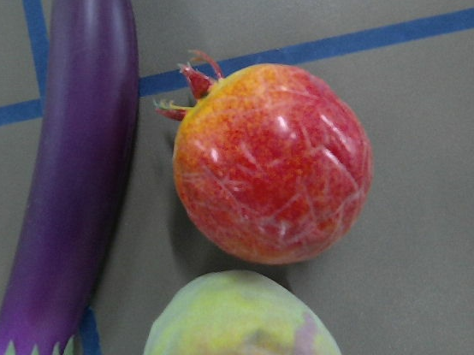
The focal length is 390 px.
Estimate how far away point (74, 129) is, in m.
0.171
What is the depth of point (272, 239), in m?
0.133
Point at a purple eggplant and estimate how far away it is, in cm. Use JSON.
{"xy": [91, 104], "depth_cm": 17.1}
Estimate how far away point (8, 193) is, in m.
0.209
